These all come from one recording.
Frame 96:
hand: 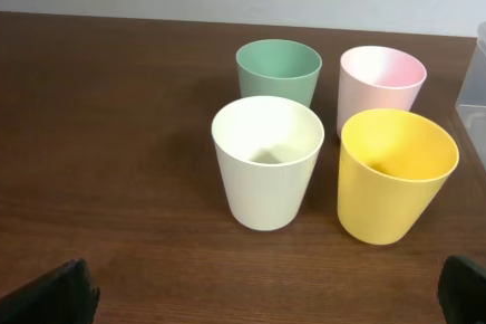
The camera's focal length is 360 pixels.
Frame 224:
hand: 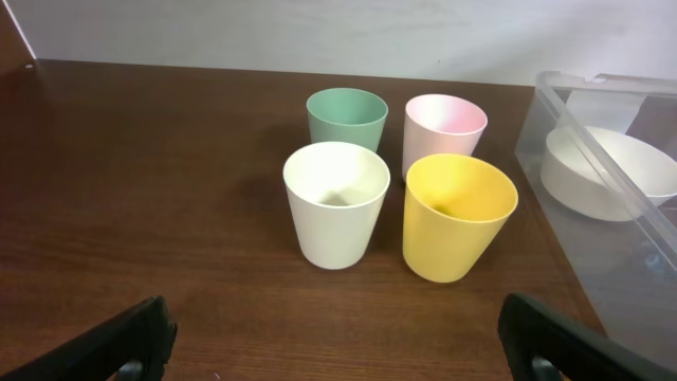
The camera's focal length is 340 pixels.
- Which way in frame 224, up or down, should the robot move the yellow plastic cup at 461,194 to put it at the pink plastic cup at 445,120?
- Up.
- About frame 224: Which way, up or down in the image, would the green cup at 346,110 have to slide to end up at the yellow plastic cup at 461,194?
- Down.
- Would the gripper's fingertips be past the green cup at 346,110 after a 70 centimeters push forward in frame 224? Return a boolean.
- True
